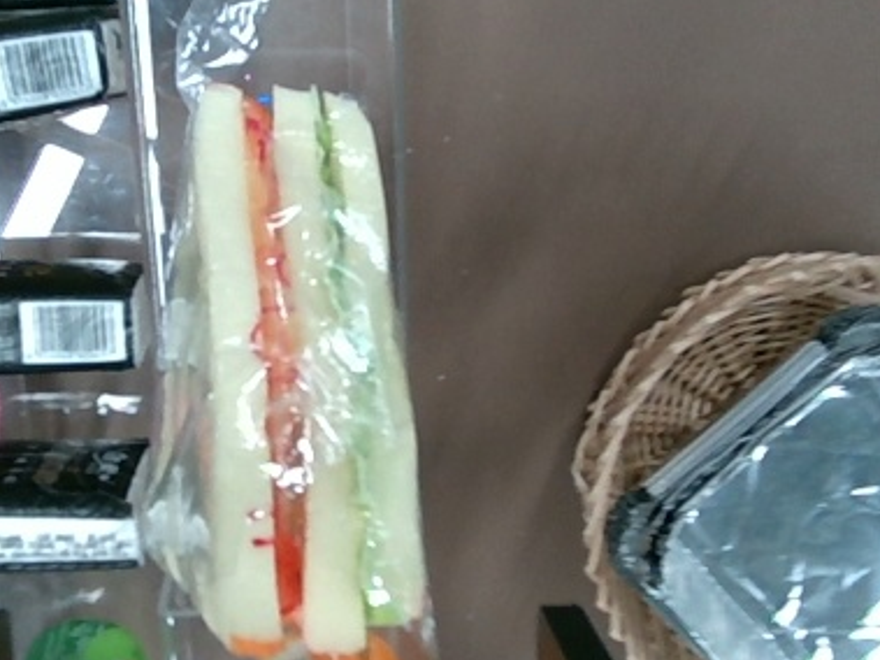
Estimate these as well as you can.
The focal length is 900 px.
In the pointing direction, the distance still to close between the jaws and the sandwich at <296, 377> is 5 cm.
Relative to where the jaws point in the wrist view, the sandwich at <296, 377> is 3 cm up.
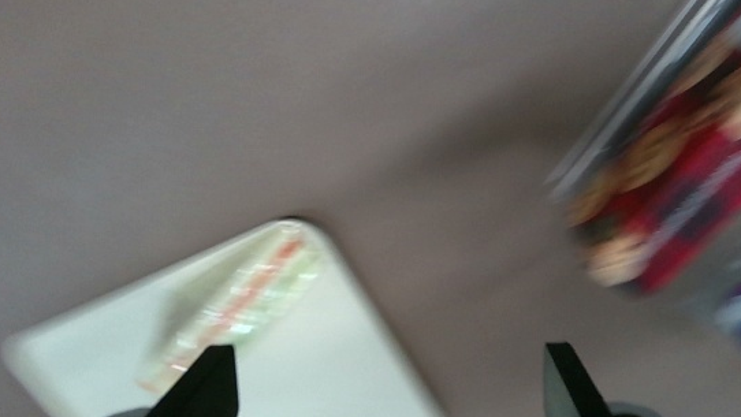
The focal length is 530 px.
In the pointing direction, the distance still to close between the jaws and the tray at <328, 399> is 32 cm.
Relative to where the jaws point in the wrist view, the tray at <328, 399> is 21 cm down.
